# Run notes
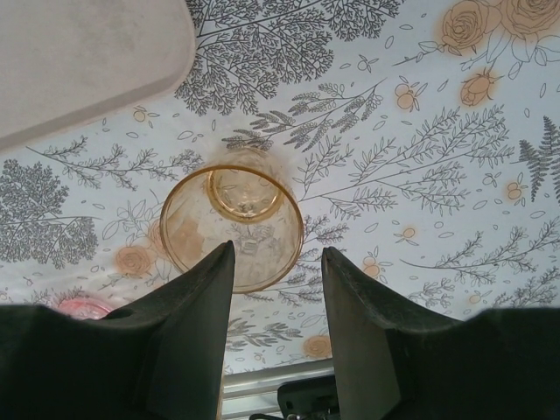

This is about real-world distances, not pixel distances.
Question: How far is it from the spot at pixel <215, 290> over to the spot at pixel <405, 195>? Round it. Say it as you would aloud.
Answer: Eighteen centimetres

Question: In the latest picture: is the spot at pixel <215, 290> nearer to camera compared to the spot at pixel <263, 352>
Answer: Yes

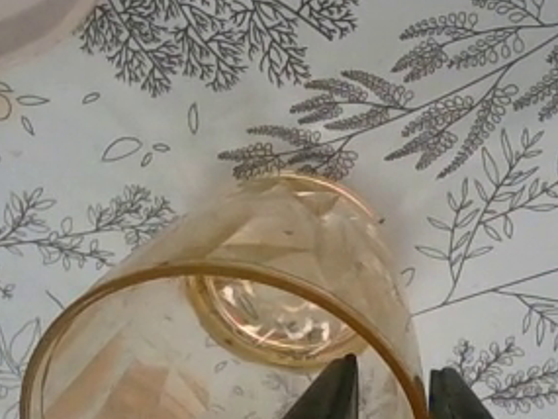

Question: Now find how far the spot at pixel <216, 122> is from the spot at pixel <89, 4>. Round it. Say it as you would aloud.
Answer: Four centimetres

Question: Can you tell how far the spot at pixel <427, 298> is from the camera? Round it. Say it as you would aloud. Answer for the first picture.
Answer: Twenty-nine centimetres

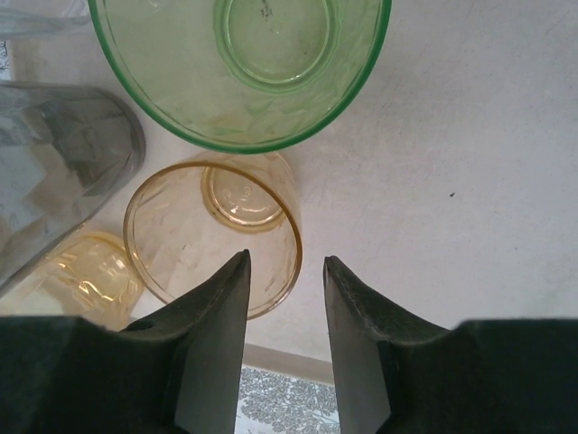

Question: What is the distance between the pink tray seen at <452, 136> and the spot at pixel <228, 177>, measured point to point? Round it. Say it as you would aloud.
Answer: Thirteen centimetres

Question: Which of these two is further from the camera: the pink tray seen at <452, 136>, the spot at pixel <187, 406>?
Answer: The pink tray seen at <452, 136>

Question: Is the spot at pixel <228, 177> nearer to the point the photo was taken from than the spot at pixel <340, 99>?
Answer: No

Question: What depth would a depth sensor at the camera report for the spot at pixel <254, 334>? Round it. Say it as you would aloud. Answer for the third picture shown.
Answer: Twenty-six centimetres

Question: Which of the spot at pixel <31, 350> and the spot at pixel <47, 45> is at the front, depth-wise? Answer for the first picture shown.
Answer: The spot at pixel <31, 350>

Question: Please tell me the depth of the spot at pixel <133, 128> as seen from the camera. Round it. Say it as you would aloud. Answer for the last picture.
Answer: Twenty centimetres

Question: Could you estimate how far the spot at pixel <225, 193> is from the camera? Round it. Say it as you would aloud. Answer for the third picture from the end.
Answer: Twenty-five centimetres

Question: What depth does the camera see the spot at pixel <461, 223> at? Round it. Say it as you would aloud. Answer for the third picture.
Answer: Twenty-one centimetres

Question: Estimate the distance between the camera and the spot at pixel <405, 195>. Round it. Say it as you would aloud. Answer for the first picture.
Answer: Twenty-five centimetres

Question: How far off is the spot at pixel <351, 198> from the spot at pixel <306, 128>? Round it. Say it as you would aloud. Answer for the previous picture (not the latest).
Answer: Two centimetres

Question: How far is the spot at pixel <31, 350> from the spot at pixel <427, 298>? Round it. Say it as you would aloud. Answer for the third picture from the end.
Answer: Thirty centimetres

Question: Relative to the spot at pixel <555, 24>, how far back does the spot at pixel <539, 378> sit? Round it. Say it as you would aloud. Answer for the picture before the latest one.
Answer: Three centimetres

